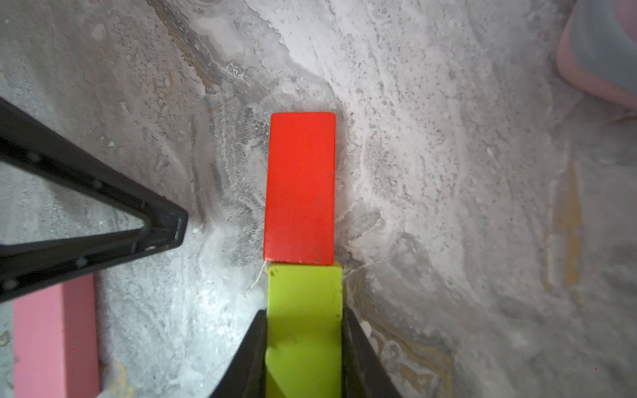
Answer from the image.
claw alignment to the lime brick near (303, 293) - left 0.1 inches, up 0.7 inches
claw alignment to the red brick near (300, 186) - left 0.1 inches, up 2.0 inches
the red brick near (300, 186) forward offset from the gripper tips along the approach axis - 0.9 inches
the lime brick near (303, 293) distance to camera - 3.4 inches
